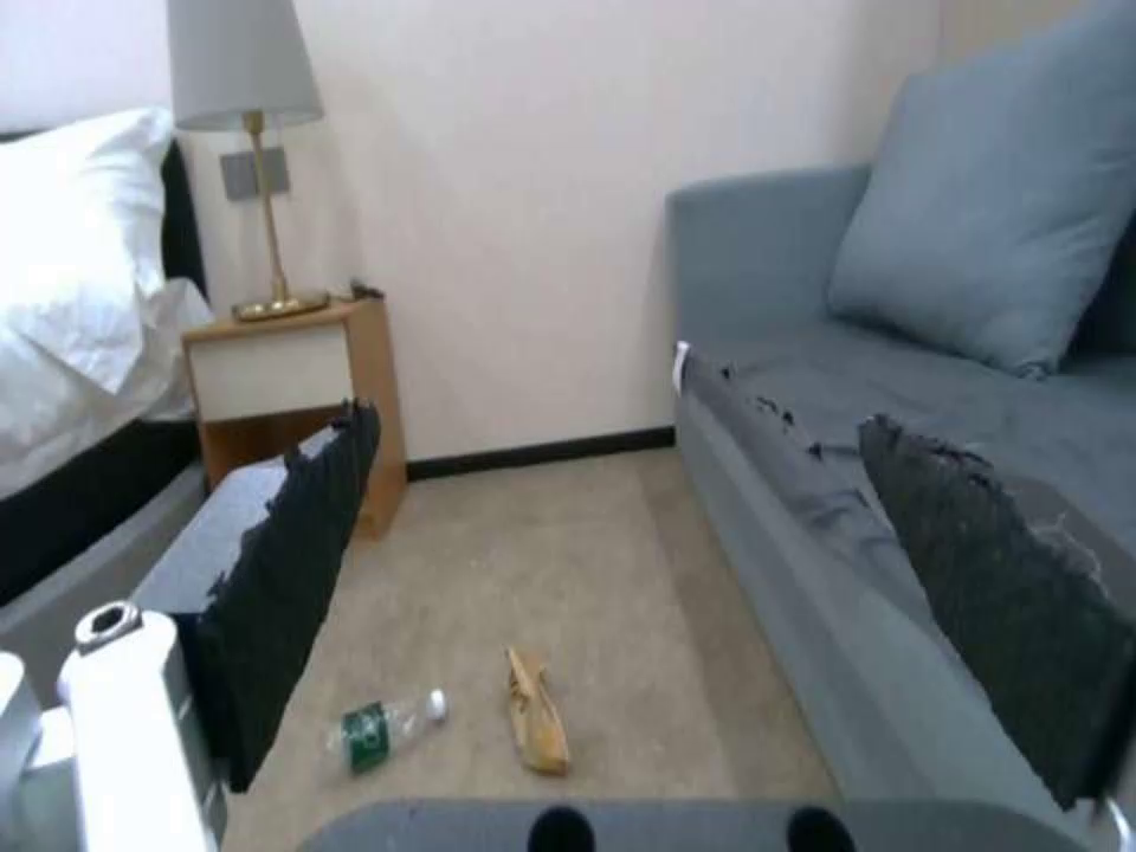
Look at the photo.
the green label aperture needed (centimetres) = 6.1
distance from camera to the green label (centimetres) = 83.0
